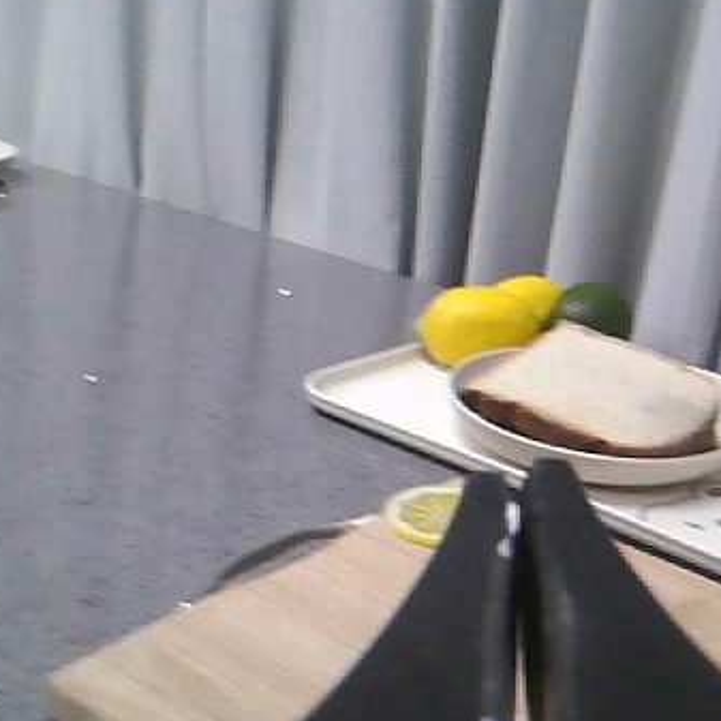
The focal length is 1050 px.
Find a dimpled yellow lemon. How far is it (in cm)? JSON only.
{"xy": [469, 319], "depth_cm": 75.3}
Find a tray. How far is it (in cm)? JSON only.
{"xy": [698, 523], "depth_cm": 57.6}
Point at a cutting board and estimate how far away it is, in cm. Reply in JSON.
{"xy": [195, 694], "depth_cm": 37.1}
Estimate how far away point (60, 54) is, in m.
1.339
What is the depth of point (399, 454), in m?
0.628
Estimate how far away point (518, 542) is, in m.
0.095
